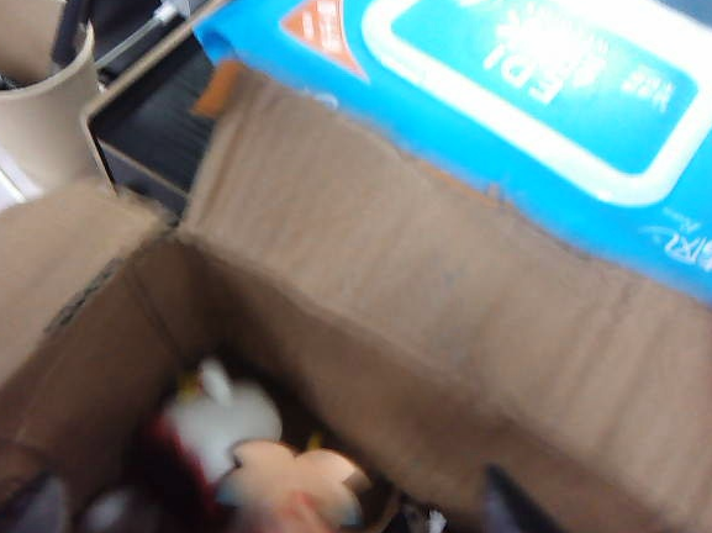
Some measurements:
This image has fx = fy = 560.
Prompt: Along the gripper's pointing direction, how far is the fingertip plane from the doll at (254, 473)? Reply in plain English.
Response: Only counting the approach direction, the doll at (254, 473) is forward of the fingertip plane by 8.0 cm.

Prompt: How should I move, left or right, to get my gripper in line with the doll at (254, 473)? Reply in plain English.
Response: The side of the gripper that the doll at (254, 473) is on is the left.

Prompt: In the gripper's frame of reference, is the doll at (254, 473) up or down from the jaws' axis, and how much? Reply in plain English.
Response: The gripper's vertical error to the doll at (254, 473), expressed in its own frame, is 10.5 cm down.

